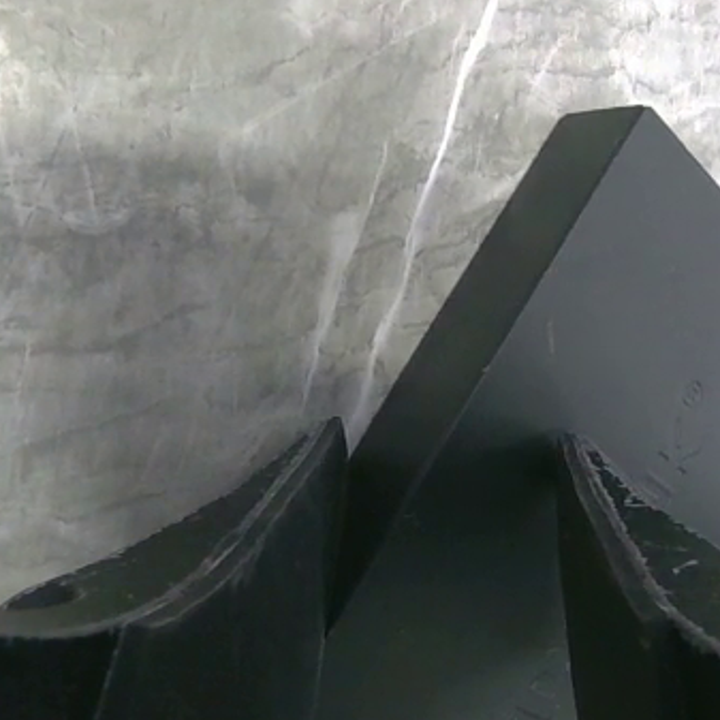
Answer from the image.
### Along the approach direction, how far must the gripper still advance to reach the switch near [661, 325]? Use a full sentence.
Along the gripper's pointing direction, the switch near [661, 325] lies ahead of the fingertips by 0.023 meters.

### Tell me which way, left or right, the TCP should go for the switch near [661, 325]. Use a full sentence.
The switch near [661, 325] lies to the gripper's right.

